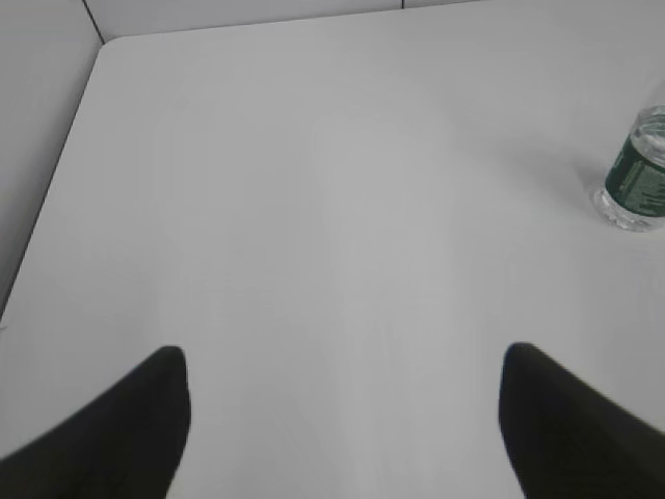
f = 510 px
In the left-right direction, the bottle is displaced from the claw by 22 cm to the right.
Looking down the gripper's axis, the fingertips are behind the bottle by 28 cm.
